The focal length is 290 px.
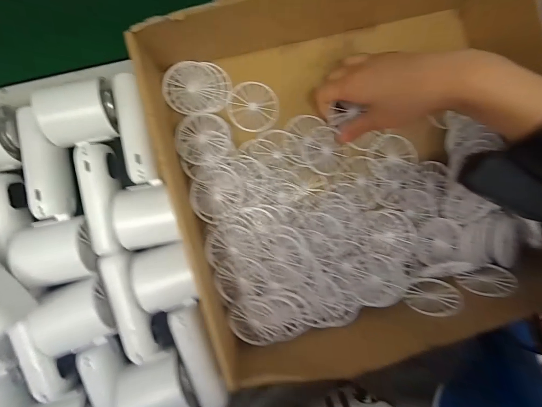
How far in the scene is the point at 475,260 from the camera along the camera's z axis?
0.31 meters

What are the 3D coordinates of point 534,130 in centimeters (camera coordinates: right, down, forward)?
(18.0, -5.0, 20.0)

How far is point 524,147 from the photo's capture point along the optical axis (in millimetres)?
208

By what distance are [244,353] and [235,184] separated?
0.16 meters

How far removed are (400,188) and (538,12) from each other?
0.19m

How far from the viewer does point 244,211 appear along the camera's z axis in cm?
29.6

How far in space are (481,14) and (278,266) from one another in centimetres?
32.6

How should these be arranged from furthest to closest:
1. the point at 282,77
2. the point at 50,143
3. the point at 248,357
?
1. the point at 282,77
2. the point at 248,357
3. the point at 50,143

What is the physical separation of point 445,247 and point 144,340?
0.30 metres

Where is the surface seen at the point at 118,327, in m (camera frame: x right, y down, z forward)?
(-0.134, 0.108, 0.262)

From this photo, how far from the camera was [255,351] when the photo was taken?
0.965ft

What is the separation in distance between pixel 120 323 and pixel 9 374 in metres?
0.10

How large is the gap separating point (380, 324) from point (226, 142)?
0.756 feet

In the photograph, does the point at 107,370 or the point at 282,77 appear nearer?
the point at 107,370

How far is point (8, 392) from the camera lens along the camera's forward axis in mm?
257

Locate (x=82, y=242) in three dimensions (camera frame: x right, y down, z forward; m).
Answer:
(-0.163, 0.033, 0.253)

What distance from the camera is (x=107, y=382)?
0.26 metres

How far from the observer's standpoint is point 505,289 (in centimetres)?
29.0

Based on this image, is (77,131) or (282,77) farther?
(282,77)

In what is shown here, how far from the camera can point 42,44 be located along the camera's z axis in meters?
0.65

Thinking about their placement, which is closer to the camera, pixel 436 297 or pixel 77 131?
pixel 77 131

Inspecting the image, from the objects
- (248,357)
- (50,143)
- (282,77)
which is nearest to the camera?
(50,143)

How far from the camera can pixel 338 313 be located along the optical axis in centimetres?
29.2
